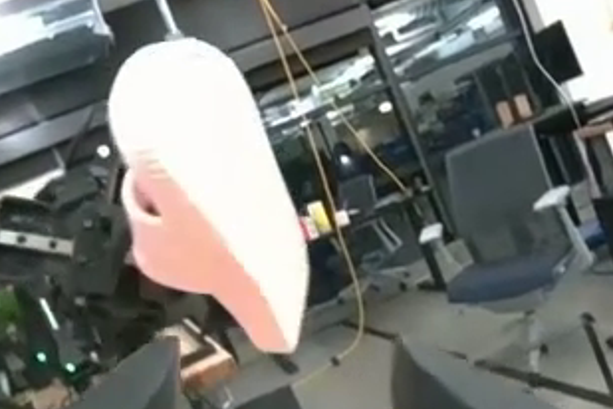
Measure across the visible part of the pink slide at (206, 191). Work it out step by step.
Physical span ≈ 14.7 cm
Edges: (172, 39), (235, 316)
Span in the image = √((235 - 172)² + (316 - 39)²) = 284 px
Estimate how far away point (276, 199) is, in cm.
37.1
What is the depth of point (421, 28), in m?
4.99
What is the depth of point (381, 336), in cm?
424.2
